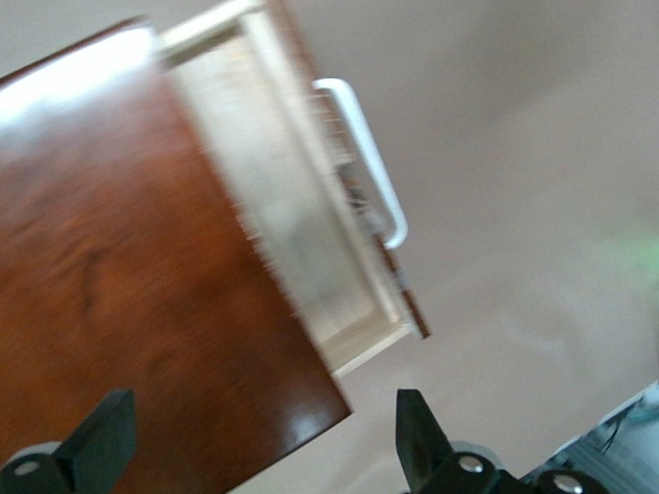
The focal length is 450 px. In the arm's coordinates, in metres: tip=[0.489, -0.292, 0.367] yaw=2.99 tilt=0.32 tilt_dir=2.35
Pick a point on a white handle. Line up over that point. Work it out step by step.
White handle: at (363, 135)
Spot straight below the gripper: (219, 258)
Gap right in the image ≈ 0.202 m
Gap up in the image ≈ 0.067 m
Image right, in the arm's axes = (cos(yaw), sin(yaw)) = (cos(2.99), sin(2.99)) = (-0.989, 0.151)
Image up, in the arm's axes = (-sin(yaw), cos(yaw)) = (-0.151, -0.989)
Move = gap right × image right + gap up × image up = 0.202 × (-0.989, 0.151) + 0.067 × (-0.151, -0.989) = (-0.210, -0.036) m
New position = tip + move = (0.489, -0.292) + (-0.210, -0.036) = (0.279, -0.328) m
Length of the move = √((-0.210)² + (-0.036)²) = 0.213 m
Lined up already (within 0.02 m)? 0.213 ≥ 0.02, so no
